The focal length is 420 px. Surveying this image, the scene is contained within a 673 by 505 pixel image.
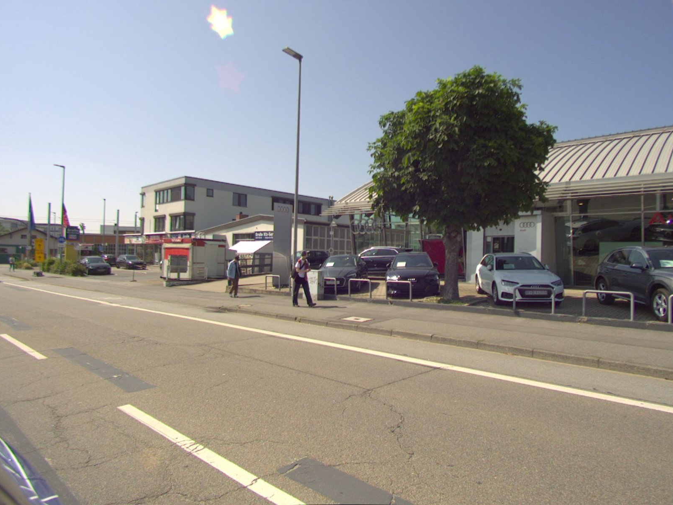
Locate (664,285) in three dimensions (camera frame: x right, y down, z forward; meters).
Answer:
(7.54, 0.75, 9.42)

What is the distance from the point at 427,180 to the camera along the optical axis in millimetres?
12017

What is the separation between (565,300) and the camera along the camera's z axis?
11.8 meters

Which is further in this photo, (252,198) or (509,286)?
(252,198)

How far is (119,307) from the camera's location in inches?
547

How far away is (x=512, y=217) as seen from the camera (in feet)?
43.5

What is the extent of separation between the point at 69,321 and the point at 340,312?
6697 mm

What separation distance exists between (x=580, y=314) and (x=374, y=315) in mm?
4896

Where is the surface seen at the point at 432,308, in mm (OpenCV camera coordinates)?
(2746, 1563, 11932)

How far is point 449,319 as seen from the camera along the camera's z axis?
33.4 ft

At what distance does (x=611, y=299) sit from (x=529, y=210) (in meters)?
3.40

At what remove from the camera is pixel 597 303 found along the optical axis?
11730 millimetres

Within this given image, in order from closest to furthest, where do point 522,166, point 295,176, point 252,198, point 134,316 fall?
point 522,166 < point 134,316 < point 295,176 < point 252,198

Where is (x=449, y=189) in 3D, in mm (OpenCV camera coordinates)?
(3198, -1716, 11700)

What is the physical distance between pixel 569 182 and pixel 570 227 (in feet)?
6.03

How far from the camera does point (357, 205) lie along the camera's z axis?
24209mm

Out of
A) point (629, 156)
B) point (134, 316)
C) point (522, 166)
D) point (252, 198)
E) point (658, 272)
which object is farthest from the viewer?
point (252, 198)

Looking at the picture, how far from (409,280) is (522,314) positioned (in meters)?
3.57

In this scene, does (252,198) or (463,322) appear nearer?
(463,322)

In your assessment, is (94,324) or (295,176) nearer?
(94,324)

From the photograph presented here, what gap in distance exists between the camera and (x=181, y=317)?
1118cm

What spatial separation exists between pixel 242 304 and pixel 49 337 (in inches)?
270

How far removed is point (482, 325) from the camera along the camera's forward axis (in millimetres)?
9456
